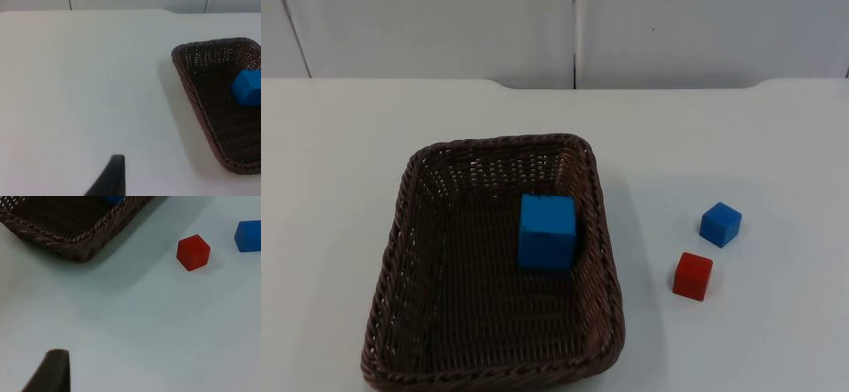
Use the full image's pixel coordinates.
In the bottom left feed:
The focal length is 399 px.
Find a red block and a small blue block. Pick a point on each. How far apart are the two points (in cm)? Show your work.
Red block: pixel (193, 251), depth ~ 48.6 cm
Small blue block: pixel (251, 235), depth ~ 49.8 cm
Gap across the image ~ 7.6 cm
Depth gap = 49.8 - 48.6 = 1.2 cm
Straight-line distance = sqrt(gap across the image**2 + depth gap**2) = sqrt(7.6**2 + 1.2**2) = 7.7 cm
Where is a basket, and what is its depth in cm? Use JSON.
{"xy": [40, 198], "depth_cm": 59.8}
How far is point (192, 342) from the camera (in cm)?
43.5
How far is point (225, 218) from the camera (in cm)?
56.0
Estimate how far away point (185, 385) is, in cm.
40.4
